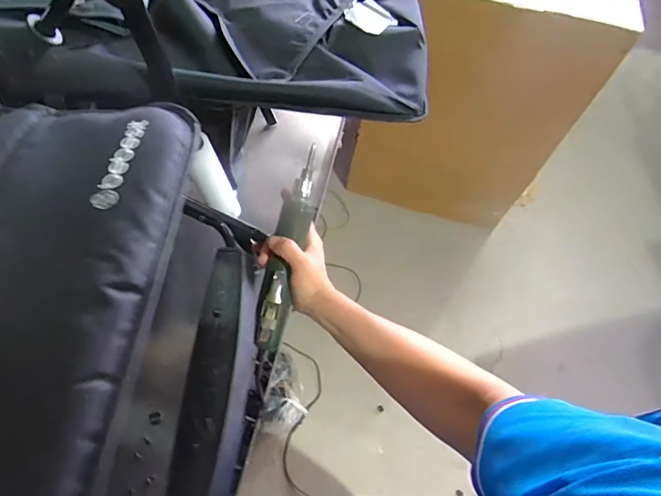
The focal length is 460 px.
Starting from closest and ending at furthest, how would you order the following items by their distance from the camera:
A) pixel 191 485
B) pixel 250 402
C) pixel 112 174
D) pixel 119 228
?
pixel 119 228
pixel 112 174
pixel 191 485
pixel 250 402

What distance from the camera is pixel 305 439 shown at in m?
1.52

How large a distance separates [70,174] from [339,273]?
1.42m

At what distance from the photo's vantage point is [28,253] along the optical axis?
286mm

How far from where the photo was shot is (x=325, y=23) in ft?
2.04

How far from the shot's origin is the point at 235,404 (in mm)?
436

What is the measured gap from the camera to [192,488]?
390mm

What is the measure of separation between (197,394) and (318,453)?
119.7 cm

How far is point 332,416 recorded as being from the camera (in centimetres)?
150.2

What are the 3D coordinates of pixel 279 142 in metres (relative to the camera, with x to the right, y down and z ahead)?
(-0.123, -0.252, 1.083)

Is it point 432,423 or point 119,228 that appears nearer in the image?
point 119,228

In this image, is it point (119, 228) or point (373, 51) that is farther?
point (373, 51)

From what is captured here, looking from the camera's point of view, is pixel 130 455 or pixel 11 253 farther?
pixel 130 455

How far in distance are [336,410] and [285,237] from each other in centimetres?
110.0

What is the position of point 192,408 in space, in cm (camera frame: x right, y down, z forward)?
(-13.2, 15.3, 42.7)

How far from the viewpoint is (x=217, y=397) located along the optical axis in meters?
0.43

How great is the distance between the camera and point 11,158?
0.35 metres

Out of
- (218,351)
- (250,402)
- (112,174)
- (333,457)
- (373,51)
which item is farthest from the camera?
(333,457)

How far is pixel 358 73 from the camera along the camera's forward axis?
1.920 feet

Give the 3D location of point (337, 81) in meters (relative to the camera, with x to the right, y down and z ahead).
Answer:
(0.008, -0.204, 0.562)

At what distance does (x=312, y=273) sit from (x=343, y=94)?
22.5 cm

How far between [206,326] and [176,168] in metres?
0.21

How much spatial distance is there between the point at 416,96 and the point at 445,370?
35.2 cm
